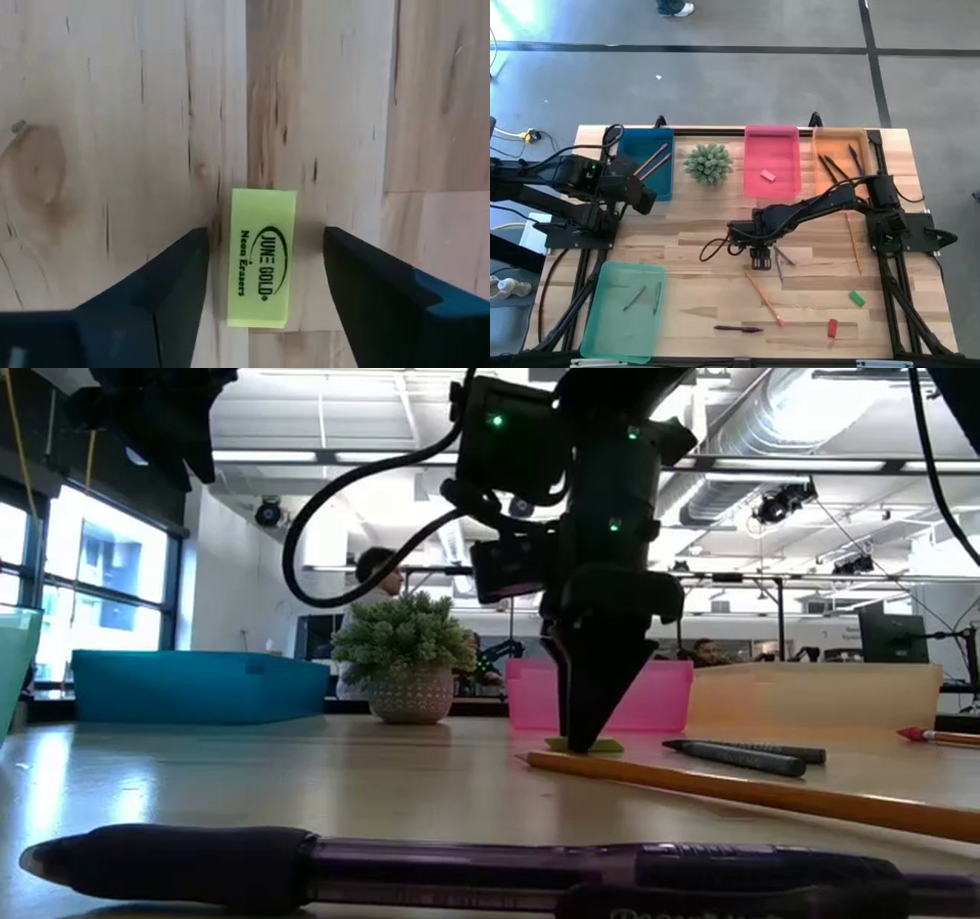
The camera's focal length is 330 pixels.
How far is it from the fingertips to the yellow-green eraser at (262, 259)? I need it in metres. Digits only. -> 0.013
